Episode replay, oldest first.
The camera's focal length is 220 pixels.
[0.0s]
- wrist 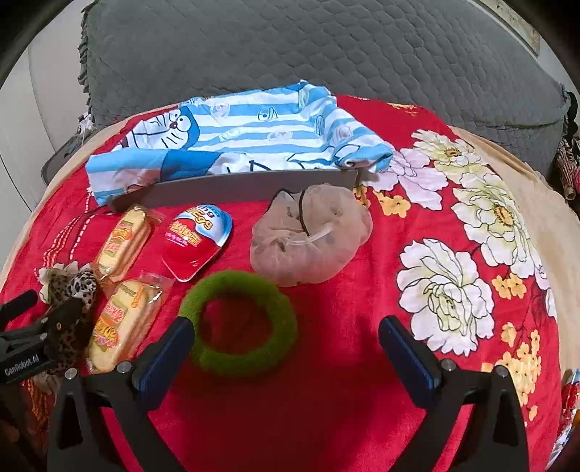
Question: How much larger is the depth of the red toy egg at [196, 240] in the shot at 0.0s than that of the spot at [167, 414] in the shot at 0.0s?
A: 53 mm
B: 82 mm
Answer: A: 53 mm

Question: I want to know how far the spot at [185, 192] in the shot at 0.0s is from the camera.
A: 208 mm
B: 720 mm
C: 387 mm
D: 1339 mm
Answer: A: 208 mm

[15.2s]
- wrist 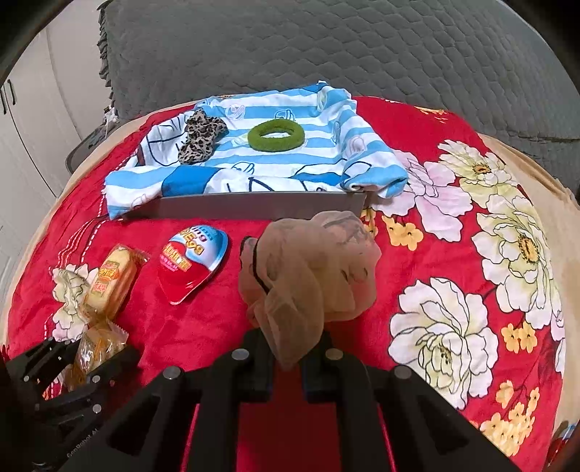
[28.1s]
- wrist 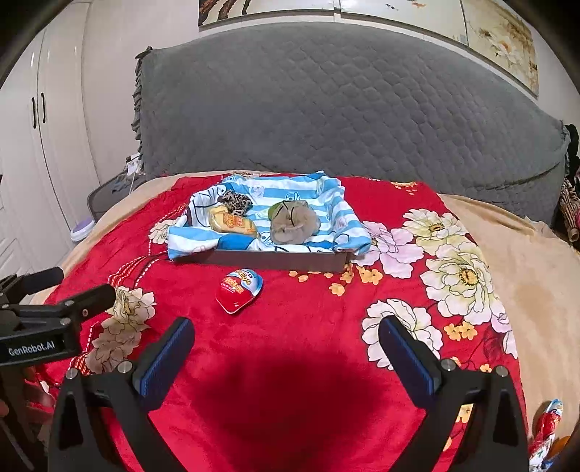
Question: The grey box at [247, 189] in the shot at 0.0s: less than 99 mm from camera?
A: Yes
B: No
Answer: B: No

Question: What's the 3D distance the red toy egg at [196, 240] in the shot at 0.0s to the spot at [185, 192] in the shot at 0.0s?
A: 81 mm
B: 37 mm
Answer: A: 81 mm

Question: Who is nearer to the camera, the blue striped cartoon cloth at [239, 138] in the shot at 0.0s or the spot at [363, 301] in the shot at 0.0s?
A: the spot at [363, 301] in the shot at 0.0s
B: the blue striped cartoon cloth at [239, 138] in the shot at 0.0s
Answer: A: the spot at [363, 301] in the shot at 0.0s

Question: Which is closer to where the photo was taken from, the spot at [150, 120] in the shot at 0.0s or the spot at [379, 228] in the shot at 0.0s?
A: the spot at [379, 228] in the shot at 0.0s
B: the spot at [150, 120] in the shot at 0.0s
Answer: A: the spot at [379, 228] in the shot at 0.0s

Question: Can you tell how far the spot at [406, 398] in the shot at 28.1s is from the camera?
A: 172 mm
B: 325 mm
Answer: A: 172 mm

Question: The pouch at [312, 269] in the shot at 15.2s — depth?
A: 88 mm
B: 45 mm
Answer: A: 88 mm

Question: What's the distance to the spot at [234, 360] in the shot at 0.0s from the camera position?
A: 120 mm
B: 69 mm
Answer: A: 120 mm

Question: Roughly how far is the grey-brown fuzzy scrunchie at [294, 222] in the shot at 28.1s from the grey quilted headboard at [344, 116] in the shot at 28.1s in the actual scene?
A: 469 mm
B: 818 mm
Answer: A: 469 mm

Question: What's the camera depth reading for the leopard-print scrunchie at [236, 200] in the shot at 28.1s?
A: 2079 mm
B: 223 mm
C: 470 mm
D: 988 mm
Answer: C: 470 mm

